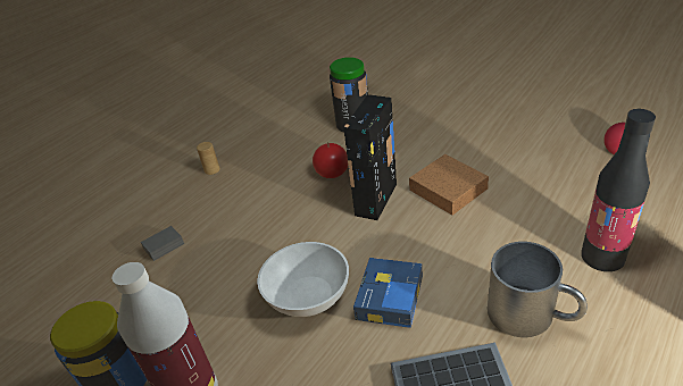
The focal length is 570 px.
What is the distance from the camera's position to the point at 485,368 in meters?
0.650

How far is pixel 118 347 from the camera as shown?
65.3 centimetres

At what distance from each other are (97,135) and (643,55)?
1148mm

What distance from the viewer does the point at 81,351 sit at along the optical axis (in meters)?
0.626

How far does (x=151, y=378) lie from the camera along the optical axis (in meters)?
0.625

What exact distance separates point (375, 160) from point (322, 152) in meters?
0.149

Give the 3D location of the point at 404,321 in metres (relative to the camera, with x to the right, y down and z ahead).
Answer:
(0.080, 0.164, 0.723)

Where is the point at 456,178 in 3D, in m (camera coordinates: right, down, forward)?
(0.184, -0.022, 0.907)

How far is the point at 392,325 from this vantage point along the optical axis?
73.3cm

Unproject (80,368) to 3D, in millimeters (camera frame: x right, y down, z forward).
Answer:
(-281, 191, 639)

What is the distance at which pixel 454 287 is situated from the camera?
77.0 centimetres

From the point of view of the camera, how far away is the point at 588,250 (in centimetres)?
76.2

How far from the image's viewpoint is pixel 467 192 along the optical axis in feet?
2.893

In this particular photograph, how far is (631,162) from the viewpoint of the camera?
66.0 centimetres
